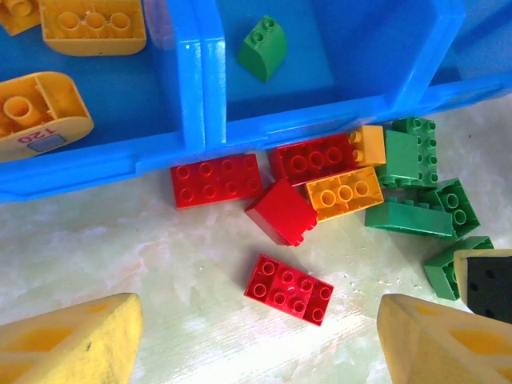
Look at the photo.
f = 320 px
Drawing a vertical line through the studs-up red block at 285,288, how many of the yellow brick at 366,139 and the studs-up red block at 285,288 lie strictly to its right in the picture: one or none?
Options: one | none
one
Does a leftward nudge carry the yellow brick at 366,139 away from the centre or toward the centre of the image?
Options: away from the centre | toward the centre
toward the centre
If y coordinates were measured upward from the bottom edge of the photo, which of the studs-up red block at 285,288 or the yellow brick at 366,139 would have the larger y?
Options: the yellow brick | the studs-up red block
the yellow brick
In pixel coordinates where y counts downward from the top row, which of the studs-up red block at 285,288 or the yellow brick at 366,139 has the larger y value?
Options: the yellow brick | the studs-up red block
the studs-up red block
